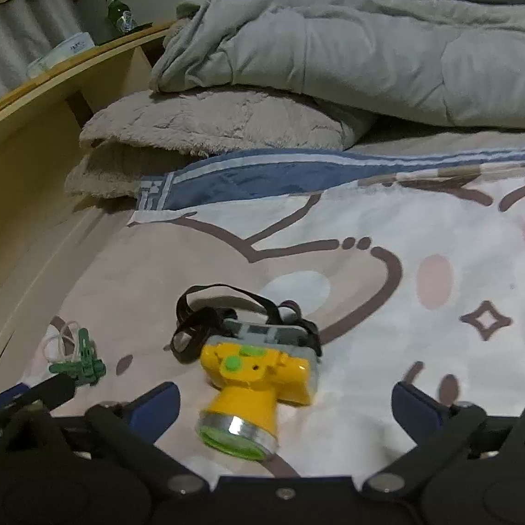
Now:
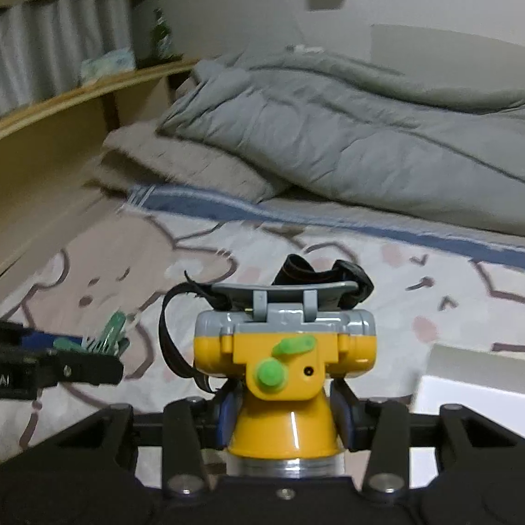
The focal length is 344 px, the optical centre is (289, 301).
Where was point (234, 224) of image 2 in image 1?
[342, 191]
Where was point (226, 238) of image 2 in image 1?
[340, 216]
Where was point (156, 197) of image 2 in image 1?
[182, 185]
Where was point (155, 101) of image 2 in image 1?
[135, 79]
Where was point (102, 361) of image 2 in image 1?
moved
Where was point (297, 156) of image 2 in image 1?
[387, 73]
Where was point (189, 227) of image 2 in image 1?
[260, 216]
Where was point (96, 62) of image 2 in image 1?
[46, 58]
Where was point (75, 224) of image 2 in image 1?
[73, 265]
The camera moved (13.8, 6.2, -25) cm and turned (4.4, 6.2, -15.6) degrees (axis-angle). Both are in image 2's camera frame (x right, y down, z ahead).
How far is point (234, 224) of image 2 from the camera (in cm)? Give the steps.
Match in image 1: (342, 191)
Lens distortion: too large to triangulate
Depth by eye ≈ 58.8 cm
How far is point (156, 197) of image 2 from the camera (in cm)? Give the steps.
Match in image 1: (182, 185)
Lens distortion: too large to triangulate
Depth by eye ≈ 66.5 cm
